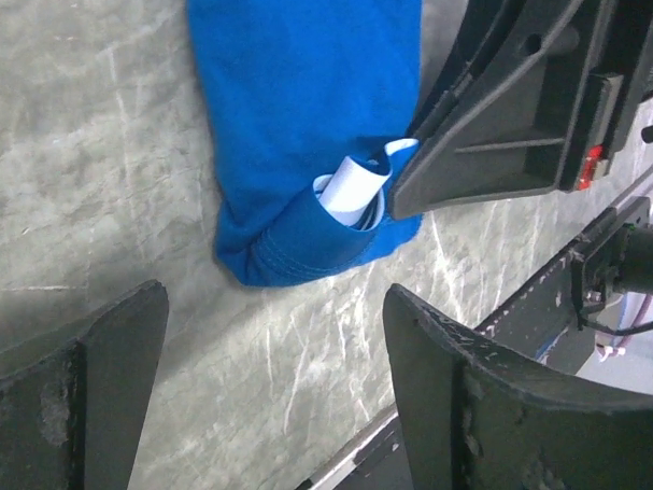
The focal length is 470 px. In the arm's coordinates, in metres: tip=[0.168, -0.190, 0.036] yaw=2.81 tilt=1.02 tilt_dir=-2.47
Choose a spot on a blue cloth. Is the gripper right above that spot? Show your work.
Blue cloth: at (307, 37)
Where the gripper would land: (236, 280)
Error right in the picture: about 0.021 m
Error up in the picture: about 0.084 m
Picture right, in the arm's axes = (cos(yaw), sin(yaw)) = (cos(2.81), sin(2.81)) = (-0.946, 0.326)
Picture up, in the arm's axes = (-sin(yaw), cos(yaw)) = (-0.326, -0.946)
Move = error right * picture right + error up * picture up = 0.021 * (-0.946, 0.326) + 0.084 * (-0.326, -0.946) = (-0.047, -0.073) m
Goal = tip + move = (0.168, -0.190) + (-0.047, -0.073) = (0.121, -0.263) m
Length of the move = sqrt((-0.047)^2 + (-0.073)^2) = 0.087 m
Lined up (within 0.02 m)? 0.087 >= 0.02, so no
